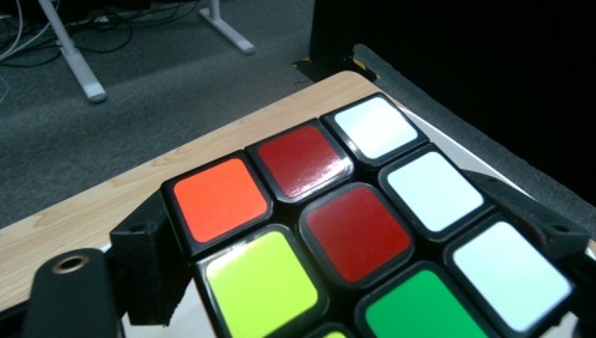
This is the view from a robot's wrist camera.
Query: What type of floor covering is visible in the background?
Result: Grey carpet
Query: How far back from the lens is the spot at column 76, row 59? Tell me briefly.
Result: Estimated at 1.36 meters.
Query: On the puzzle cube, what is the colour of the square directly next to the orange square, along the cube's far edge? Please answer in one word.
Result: Red
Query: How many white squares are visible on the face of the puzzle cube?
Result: Three squares
